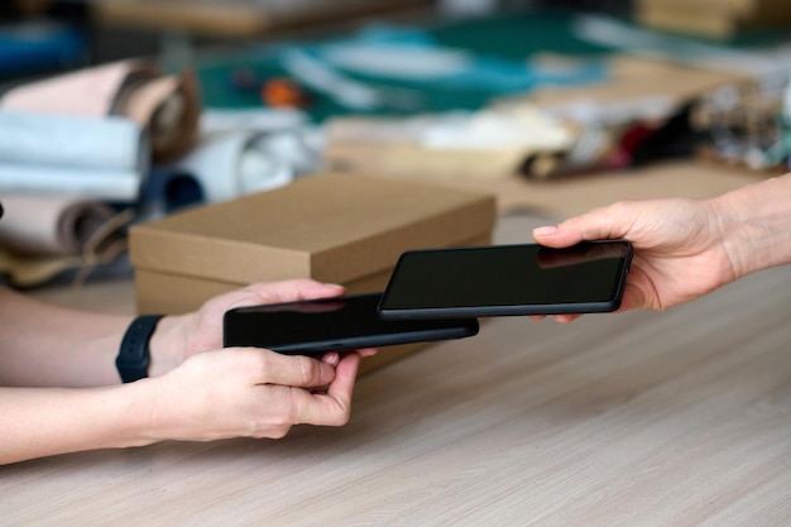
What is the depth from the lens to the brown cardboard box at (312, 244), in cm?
122.6
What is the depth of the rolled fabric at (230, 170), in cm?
152.3
